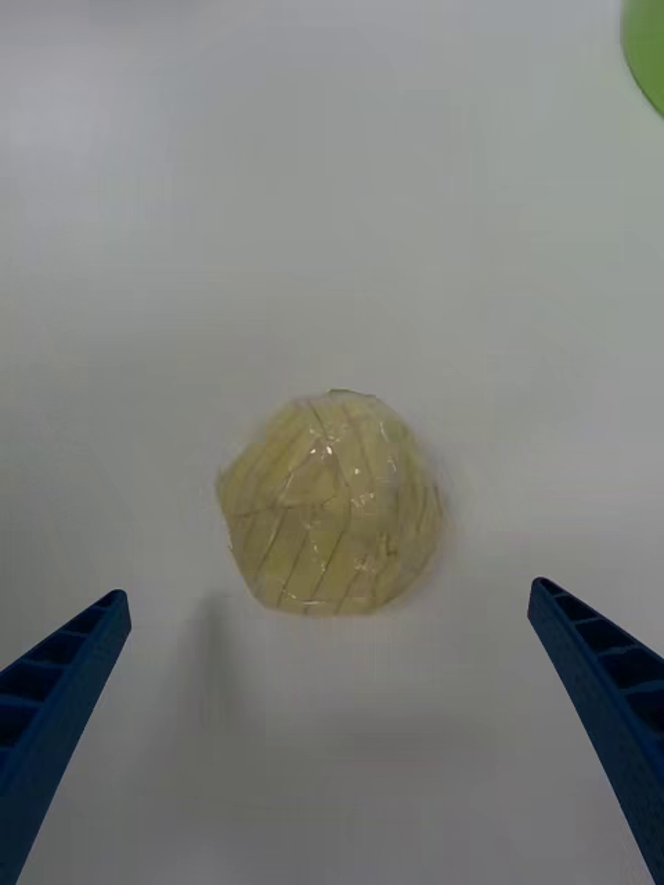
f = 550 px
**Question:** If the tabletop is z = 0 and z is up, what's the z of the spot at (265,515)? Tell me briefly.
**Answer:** The spot at (265,515) is 5 cm above the tabletop.

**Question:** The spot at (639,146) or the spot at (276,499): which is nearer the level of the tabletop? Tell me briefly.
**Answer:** Of the spot at (639,146) and the spot at (276,499), the spot at (639,146) is lower.

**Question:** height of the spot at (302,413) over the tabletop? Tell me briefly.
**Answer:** Relative to the tabletop, the height of the spot at (302,413) is 5 cm.

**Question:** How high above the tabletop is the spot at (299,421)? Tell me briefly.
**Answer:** The spot at (299,421) is 5 cm above the tabletop.

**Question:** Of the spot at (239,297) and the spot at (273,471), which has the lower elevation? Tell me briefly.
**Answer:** The one that's lower is the spot at (239,297).

